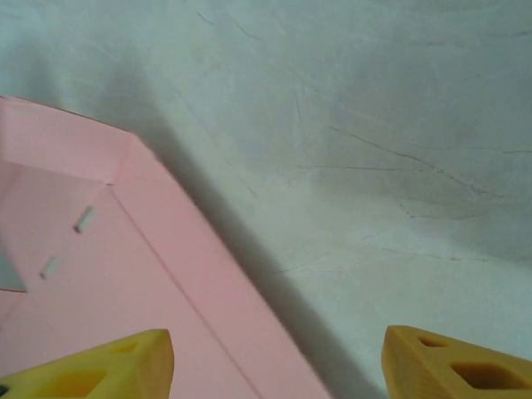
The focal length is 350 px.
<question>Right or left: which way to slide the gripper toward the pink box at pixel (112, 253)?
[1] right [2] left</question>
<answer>2</answer>
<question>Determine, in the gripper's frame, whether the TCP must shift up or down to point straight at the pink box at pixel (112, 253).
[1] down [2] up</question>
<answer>1</answer>
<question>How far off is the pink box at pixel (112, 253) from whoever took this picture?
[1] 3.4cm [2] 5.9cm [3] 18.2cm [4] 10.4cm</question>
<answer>3</answer>
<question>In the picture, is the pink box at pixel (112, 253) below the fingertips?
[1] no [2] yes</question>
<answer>1</answer>
